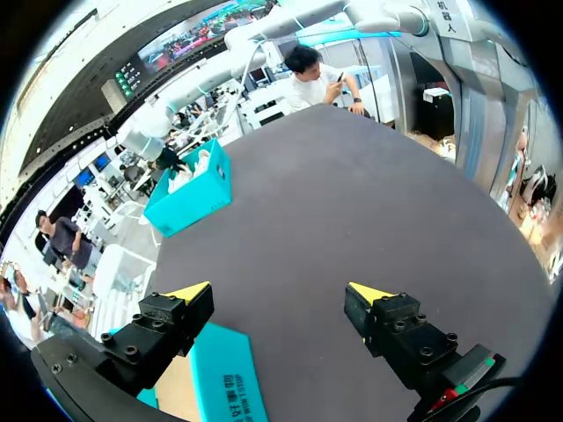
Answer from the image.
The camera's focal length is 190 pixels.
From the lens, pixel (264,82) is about 5456 mm away.
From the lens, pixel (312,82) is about 1027 mm away.
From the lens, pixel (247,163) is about 743 mm away.
